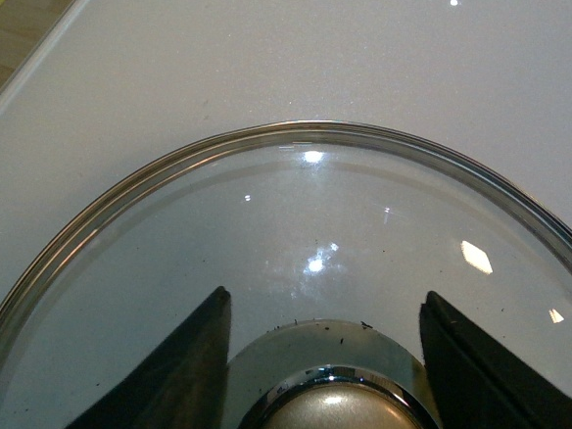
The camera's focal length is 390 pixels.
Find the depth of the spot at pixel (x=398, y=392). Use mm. About 79 millimeters.
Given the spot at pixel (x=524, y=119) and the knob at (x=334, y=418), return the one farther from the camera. The spot at pixel (x=524, y=119).
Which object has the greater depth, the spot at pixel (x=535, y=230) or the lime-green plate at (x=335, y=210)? This photo doesn't show any lime-green plate.
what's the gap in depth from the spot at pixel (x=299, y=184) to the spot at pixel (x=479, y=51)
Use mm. About 43 millimeters.
